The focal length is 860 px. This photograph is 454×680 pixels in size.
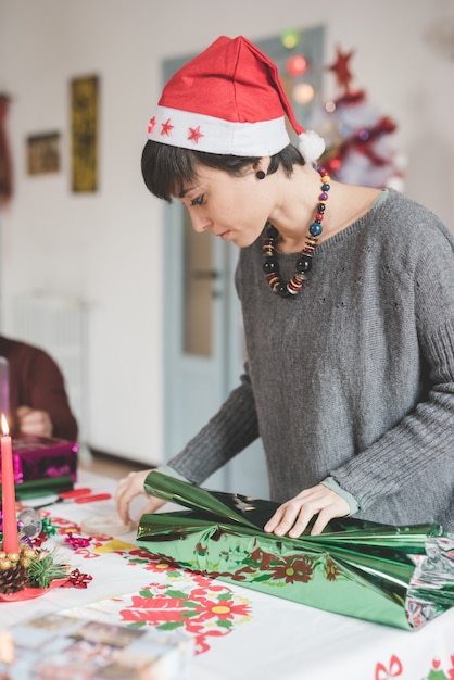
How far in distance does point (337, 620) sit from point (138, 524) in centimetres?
43

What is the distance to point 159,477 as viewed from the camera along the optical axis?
139cm

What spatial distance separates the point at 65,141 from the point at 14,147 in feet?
2.06

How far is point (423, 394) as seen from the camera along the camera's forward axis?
136 centimetres

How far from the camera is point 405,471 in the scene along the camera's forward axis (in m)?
1.26

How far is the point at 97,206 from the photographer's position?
192 inches

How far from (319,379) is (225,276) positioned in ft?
9.31

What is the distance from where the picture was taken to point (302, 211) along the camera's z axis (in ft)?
4.75

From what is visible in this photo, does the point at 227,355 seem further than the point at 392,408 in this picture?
Yes

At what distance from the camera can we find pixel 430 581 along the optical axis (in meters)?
1.07

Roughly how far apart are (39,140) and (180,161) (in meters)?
4.24

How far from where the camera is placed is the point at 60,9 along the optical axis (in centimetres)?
502

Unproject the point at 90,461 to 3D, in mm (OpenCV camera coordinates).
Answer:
(-769, 684, 4844)

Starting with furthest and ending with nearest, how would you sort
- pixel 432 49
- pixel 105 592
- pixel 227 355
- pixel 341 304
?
pixel 227 355 > pixel 432 49 > pixel 341 304 > pixel 105 592

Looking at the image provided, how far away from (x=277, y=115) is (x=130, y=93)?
3.41 metres

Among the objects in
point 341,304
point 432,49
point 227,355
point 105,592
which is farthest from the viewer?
point 227,355

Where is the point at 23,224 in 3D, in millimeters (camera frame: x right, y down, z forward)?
(-1314, -747, 5539)

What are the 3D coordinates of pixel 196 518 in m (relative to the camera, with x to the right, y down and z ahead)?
(-0.05, 0.26, 1.26)

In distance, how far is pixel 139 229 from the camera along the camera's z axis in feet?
15.1

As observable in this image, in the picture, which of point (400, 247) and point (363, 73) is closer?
point (400, 247)

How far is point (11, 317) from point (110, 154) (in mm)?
1446

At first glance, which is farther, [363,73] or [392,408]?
[363,73]

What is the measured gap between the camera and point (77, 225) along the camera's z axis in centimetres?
504
